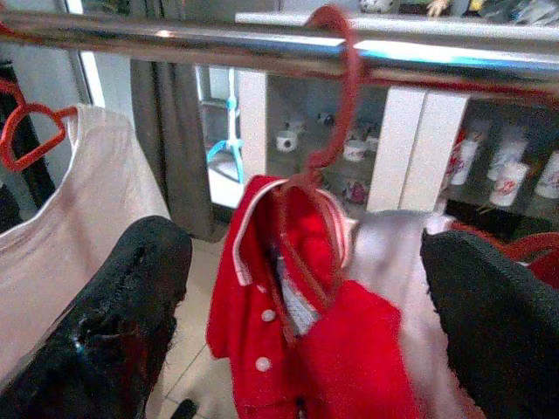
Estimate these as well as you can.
Of the point at (x=143, y=193) and the point at (x=400, y=197), the shallower in depth is the point at (x=143, y=193).
From the viewpoint of this photo, the point at (x=168, y=290) is 8 centimeters away.
The picture puts the point at (x=180, y=296) at a depth of 9 centimeters.
From the viewpoint of this photo, the point at (x=116, y=370) is 6 centimeters away.
Out of the point at (x=505, y=354) and the point at (x=196, y=403), closest to the camera is the point at (x=505, y=354).
